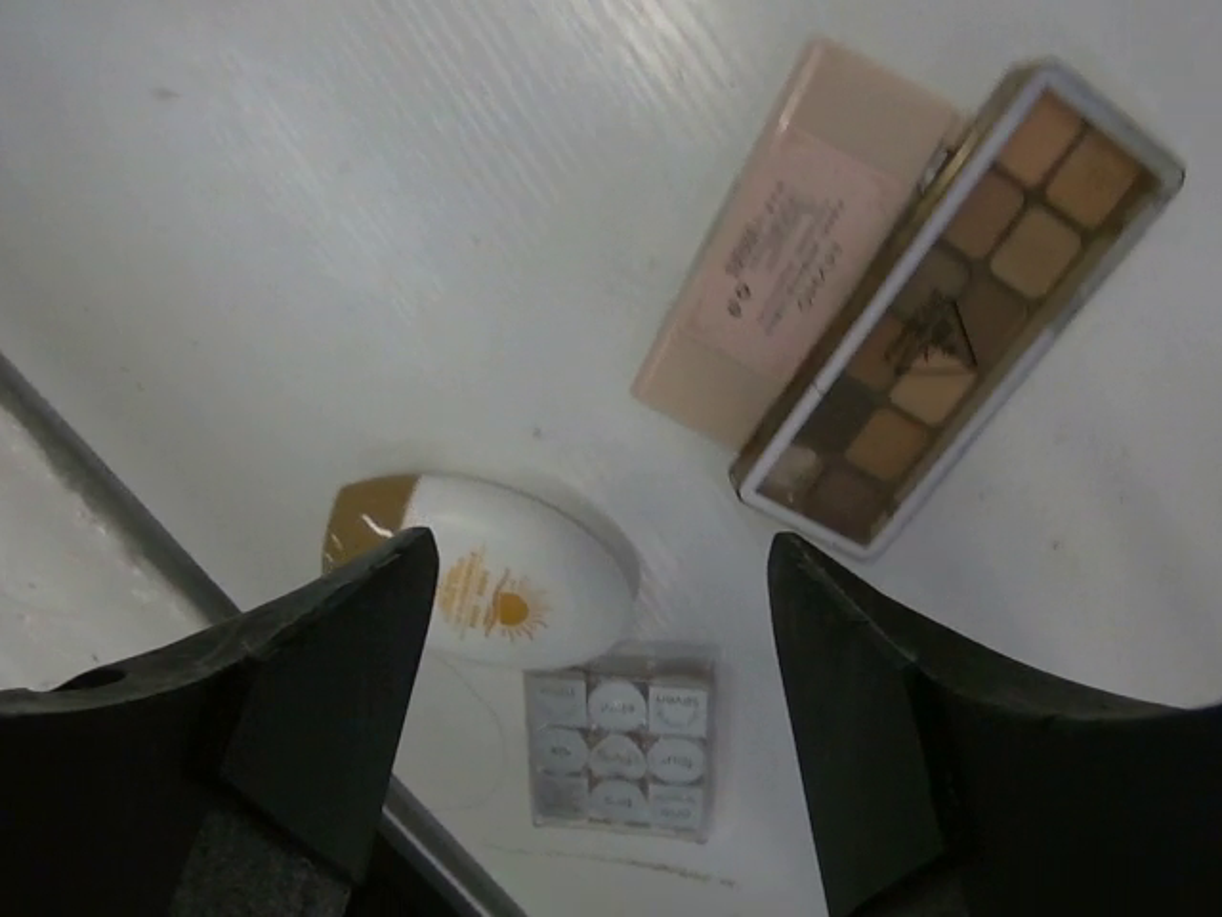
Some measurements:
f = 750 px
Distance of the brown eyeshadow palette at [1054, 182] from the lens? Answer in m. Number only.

0.18

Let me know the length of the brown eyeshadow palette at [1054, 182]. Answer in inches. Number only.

5

